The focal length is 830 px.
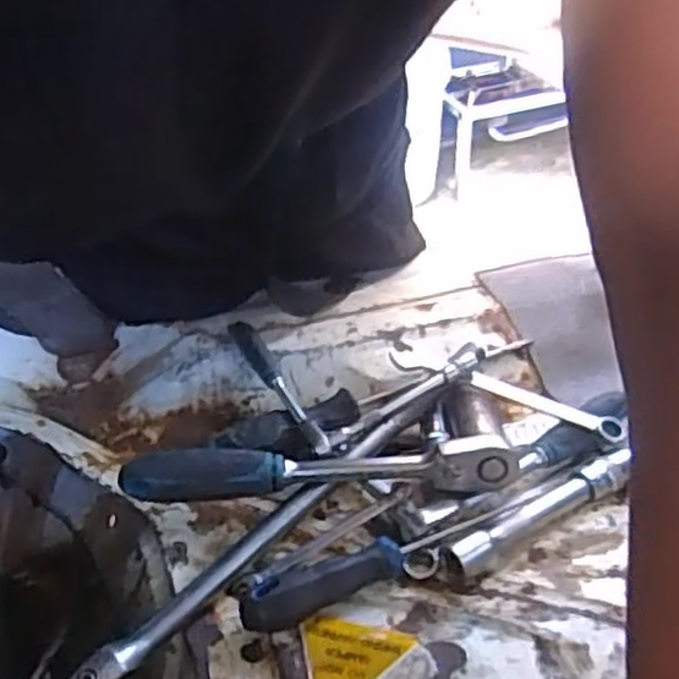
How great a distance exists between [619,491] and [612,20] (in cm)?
41.4

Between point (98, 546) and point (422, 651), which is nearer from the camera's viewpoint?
point (422, 651)

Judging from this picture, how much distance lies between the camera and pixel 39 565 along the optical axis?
635 mm

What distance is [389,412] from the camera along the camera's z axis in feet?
1.890

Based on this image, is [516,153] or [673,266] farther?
[516,153]

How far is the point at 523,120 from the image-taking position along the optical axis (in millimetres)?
2408

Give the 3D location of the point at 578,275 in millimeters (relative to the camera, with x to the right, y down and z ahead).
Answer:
(188, -51, 699)

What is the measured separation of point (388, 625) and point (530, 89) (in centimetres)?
210.4

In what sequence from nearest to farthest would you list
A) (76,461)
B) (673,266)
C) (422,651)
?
1. (673,266)
2. (422,651)
3. (76,461)

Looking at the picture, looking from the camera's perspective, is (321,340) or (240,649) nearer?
(240,649)

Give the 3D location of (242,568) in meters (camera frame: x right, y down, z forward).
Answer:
(-0.060, 0.139, 0.502)

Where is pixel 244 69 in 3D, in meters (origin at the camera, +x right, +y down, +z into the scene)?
(-0.035, -0.097, 0.299)

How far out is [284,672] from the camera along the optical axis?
1.489 ft

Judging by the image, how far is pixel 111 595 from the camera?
55.3 centimetres

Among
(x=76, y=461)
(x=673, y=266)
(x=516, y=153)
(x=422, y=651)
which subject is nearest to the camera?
(x=673, y=266)

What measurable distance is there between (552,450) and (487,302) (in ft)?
0.492

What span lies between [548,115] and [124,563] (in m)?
2.141

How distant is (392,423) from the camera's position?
57.1 centimetres

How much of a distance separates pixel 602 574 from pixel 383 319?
246mm

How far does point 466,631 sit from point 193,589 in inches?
6.06

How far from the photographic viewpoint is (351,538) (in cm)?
53.3

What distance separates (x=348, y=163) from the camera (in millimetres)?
581

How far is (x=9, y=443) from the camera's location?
626 mm
